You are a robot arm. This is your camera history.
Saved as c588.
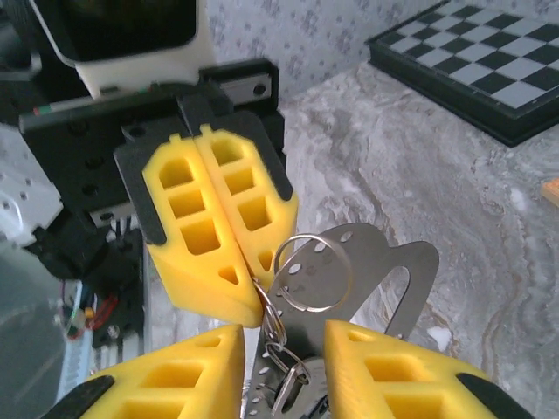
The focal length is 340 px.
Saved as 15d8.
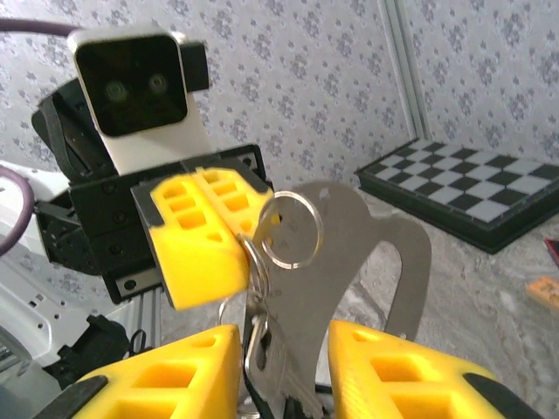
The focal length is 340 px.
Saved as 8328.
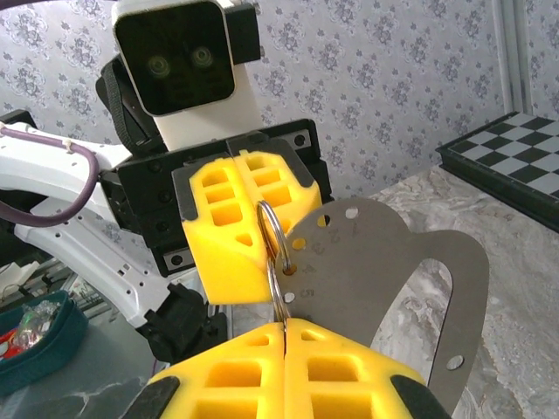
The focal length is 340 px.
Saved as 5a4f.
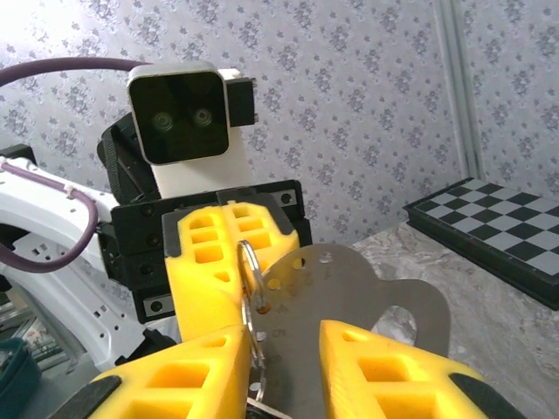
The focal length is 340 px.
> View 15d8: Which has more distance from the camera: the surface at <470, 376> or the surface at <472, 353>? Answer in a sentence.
The surface at <472, 353> sits farther back.
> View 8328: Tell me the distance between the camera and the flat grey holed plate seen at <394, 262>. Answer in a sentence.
The flat grey holed plate seen at <394, 262> sits about 10.4 centimetres away.
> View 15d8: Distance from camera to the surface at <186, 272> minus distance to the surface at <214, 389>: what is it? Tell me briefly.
Roughly 5.6 centimetres.
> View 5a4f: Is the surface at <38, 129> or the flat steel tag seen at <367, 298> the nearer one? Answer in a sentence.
That would be the flat steel tag seen at <367, 298>.
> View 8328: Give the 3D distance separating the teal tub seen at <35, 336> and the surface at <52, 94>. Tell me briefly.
About 48.6 centimetres, straight-line.
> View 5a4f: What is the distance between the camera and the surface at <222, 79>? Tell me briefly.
15.9 centimetres or so.
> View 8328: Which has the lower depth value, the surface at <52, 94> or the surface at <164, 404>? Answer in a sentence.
That's the surface at <164, 404>.
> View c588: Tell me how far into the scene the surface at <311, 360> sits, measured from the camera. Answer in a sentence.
I'd estimate 11.2 centimetres.
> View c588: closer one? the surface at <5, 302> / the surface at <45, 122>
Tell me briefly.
Looks like the surface at <45, 122>.
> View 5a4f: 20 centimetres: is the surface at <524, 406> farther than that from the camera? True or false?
true
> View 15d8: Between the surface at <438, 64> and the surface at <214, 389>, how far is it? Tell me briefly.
roughly 82.0 centimetres
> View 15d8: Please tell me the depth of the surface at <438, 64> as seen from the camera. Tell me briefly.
Depth: 72.1 centimetres.
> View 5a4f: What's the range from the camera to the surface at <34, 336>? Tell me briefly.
Close to 90.1 centimetres.
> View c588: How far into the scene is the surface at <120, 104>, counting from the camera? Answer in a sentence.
That's 12.1 centimetres.
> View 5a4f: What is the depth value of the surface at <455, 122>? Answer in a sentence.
I'd estimate 80.6 centimetres.
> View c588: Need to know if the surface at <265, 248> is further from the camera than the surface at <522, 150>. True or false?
false
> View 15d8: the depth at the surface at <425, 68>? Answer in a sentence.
The camera is 76.2 centimetres from the surface at <425, 68>.
